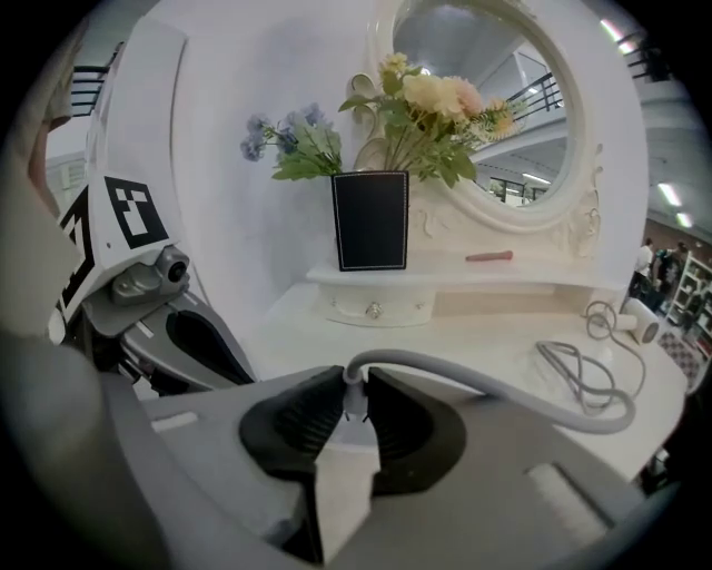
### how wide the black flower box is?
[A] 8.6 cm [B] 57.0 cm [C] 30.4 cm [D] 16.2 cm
A

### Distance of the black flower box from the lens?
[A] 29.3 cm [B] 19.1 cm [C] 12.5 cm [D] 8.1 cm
B

